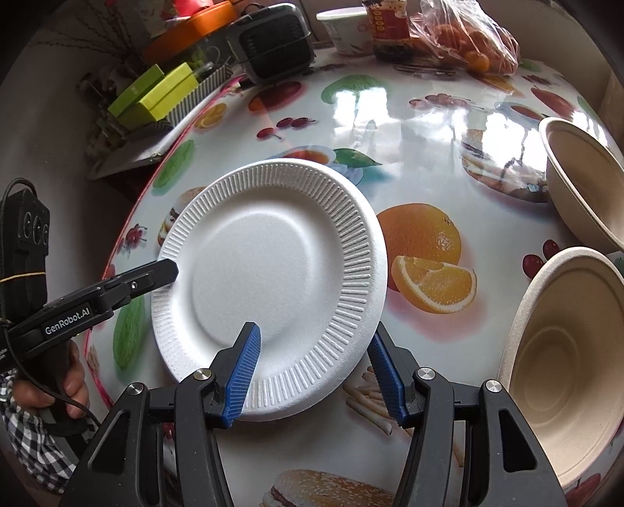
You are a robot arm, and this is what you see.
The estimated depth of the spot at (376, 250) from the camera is 118 mm.
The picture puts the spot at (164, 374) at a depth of 162 mm.
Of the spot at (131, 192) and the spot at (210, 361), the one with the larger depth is the spot at (131, 192).
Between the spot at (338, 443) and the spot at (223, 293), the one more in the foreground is the spot at (338, 443).
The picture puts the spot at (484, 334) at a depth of 109 mm.
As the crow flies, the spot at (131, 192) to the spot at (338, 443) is 1161 mm.
